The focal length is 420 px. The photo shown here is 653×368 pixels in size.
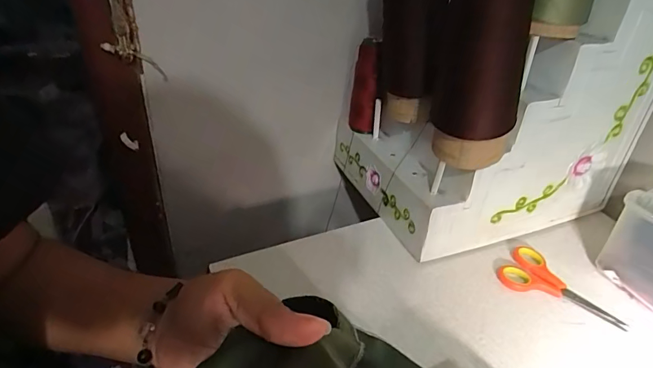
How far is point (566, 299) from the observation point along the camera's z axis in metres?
0.412

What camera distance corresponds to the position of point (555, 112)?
39.6cm

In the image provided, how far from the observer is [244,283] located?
0.704 ft

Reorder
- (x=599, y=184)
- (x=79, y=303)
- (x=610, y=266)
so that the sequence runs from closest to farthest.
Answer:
(x=79, y=303)
(x=610, y=266)
(x=599, y=184)

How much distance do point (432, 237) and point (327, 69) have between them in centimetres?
26.6

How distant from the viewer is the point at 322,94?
1.927ft

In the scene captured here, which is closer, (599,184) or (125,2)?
(125,2)

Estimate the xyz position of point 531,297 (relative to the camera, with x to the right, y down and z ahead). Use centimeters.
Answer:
(20.3, 11.3, 41.2)

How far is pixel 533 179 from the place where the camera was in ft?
1.434

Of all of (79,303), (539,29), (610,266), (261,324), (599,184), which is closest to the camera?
(261,324)

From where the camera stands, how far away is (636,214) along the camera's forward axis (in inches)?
15.86

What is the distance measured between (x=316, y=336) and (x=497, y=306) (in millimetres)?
280

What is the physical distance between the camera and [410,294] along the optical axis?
41.5 cm

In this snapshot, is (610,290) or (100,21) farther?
(610,290)

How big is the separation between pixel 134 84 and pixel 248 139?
0.444 ft

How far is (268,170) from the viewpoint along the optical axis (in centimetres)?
53.1

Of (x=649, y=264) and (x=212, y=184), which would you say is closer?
(x=649, y=264)

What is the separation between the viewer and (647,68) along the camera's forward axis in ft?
1.356

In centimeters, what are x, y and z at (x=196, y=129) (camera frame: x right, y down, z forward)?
(-15.5, -6.5, 49.7)

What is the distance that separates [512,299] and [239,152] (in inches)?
13.64

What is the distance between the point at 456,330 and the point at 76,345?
1.009 feet

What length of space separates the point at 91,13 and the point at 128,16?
1.24 inches

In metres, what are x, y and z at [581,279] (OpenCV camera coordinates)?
(0.275, 0.103, 0.449)
